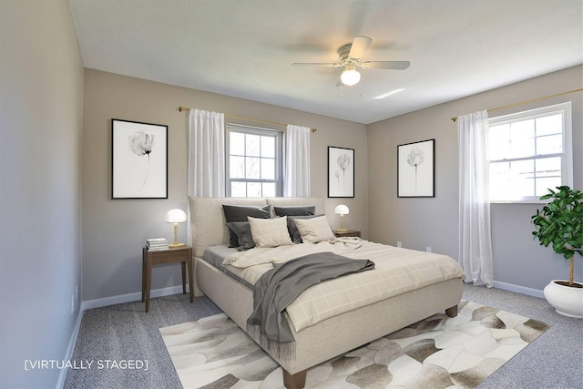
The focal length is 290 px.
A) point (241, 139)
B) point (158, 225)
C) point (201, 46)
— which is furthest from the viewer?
point (241, 139)

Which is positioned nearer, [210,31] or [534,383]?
[534,383]

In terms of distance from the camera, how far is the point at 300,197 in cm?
481

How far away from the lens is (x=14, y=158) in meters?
1.13

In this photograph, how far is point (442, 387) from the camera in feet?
6.37

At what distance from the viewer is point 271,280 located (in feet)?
7.17

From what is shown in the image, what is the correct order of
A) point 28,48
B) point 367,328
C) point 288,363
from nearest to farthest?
1. point 28,48
2. point 288,363
3. point 367,328

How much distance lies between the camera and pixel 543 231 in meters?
3.24

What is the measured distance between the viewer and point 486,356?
2312mm

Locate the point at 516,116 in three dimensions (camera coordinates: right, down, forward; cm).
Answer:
(296, -103, 388)

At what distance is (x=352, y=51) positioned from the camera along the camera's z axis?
2.64 m

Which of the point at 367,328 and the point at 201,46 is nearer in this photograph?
the point at 367,328

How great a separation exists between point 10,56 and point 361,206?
17.7 ft

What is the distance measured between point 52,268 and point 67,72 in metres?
1.52

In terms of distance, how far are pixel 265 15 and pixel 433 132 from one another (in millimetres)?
3505

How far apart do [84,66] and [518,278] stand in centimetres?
586

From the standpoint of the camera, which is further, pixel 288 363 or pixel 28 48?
pixel 288 363

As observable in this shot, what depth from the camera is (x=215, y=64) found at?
3.26 m

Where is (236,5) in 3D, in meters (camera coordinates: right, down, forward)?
(-0.42, -1.46, 2.27)

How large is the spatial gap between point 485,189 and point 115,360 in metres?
4.62

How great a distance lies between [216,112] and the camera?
4.14m

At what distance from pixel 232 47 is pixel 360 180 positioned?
3.72 meters

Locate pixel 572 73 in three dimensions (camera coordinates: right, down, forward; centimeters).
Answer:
(321, -138, 336)
